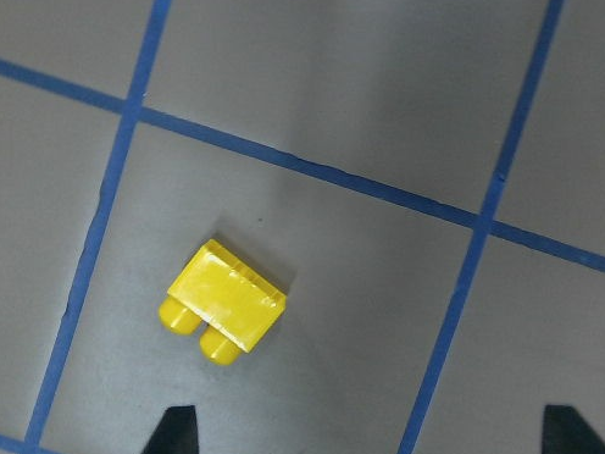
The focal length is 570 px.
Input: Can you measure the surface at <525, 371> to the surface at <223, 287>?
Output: 214 mm.
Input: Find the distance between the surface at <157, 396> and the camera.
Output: 387 mm.
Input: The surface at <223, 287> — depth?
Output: 347 mm.
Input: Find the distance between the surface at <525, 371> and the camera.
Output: 386 mm.
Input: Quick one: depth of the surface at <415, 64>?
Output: 363 mm.
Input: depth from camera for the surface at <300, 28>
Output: 360 mm.
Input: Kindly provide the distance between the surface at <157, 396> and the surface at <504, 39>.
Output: 329 mm.
